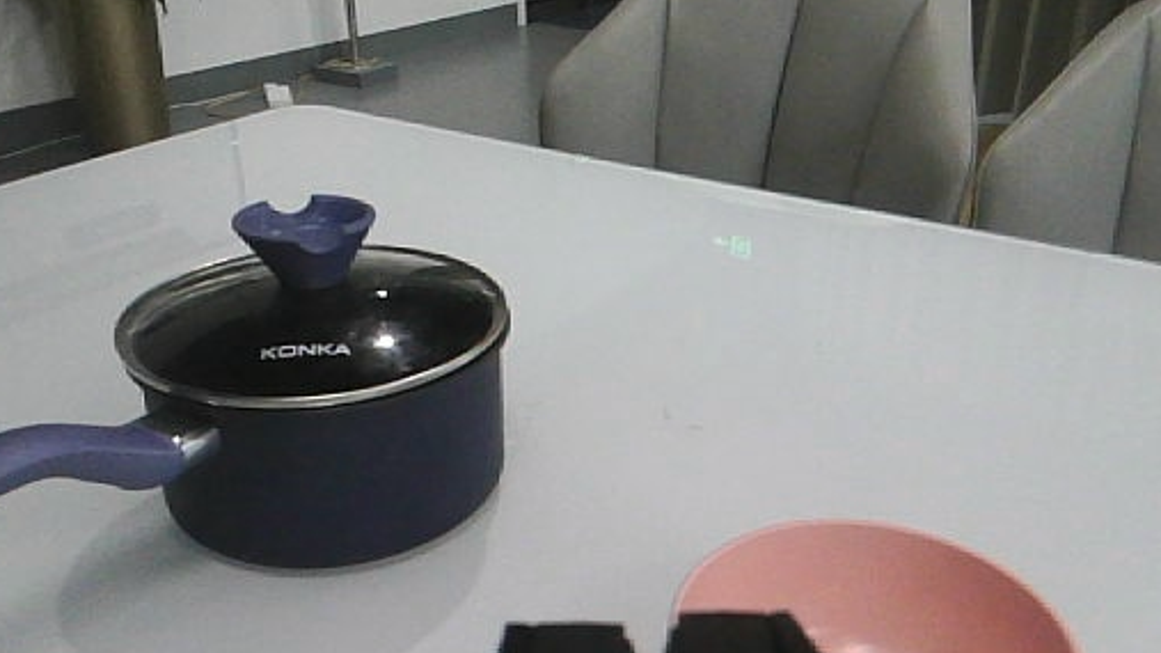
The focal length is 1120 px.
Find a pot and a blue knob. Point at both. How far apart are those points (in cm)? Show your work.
Pot: pixel (317, 372), depth ~ 46.5 cm
Blue knob: pixel (305, 246), depth ~ 48.4 cm
Offset in the image plane ~ 5.5 cm
Depth offset = 48.4 - 46.5 = 1.9 cm
Total distance = sqrt(offset in the image plane**2 + depth offset**2) = sqrt(5.5**2 + 1.9**2) = 5.8 cm
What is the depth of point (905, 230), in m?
0.901
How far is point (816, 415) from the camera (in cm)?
63.0
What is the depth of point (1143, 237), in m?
1.088
